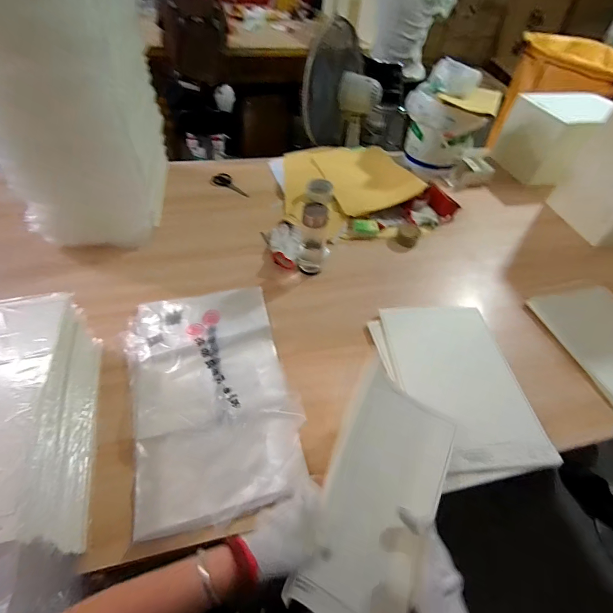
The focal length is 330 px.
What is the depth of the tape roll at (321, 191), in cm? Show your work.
Opposite edges: (306, 191), (333, 191)
Real size ≈ 8.8 cm
Size in the image = 333 - 306 = 27 px
Depth = focal length · real size / size in the image = 330 · 8.8 / 27 = 107.6 cm
